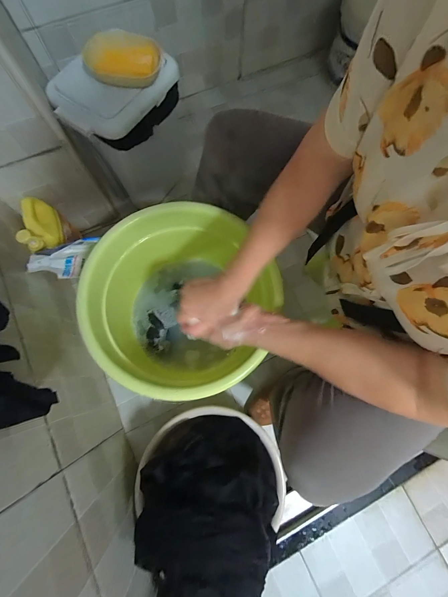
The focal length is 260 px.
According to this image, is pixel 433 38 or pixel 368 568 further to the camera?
pixel 368 568

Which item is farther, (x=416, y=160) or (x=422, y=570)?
(x=422, y=570)

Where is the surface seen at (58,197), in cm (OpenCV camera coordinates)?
(-42.1, -25.7, 66.1)

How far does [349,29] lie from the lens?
2.742 feet

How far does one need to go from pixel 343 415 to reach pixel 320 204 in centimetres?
28.2

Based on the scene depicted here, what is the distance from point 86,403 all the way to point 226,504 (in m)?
0.356

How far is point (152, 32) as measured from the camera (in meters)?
0.754

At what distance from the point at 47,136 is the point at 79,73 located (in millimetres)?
145

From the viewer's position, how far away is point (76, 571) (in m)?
0.362

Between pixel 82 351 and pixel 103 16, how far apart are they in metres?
0.888

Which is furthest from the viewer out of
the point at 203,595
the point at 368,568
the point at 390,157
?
the point at 368,568

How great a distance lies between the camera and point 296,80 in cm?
101.6

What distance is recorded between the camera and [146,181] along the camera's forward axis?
720mm

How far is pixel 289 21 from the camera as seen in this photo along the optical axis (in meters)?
0.876

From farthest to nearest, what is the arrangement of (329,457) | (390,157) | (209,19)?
(209,19), (329,457), (390,157)

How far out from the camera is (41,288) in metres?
0.598

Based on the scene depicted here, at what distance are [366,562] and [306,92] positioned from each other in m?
1.513

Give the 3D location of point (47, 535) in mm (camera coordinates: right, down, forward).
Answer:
(-231, 311, 341)

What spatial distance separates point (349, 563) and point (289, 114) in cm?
146.4

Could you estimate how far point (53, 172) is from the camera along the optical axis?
60.6cm

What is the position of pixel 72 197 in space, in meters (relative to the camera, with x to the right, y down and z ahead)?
(-0.395, -0.262, 0.677)

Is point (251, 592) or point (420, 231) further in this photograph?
point (251, 592)

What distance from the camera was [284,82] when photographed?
3.322ft
